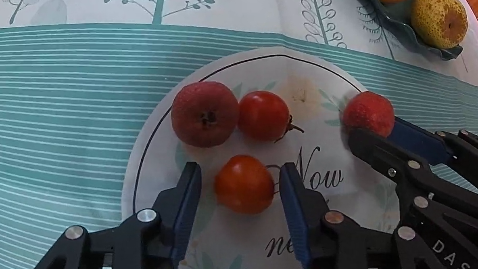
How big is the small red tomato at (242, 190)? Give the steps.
True span ≈ 2.6 cm
Edges: (232, 209), (259, 161)
Apparent span = √((259 − 232)² + (209 − 161)²) = 55 px
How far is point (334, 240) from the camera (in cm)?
6.7
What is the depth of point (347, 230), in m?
0.07
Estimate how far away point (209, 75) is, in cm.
14.6
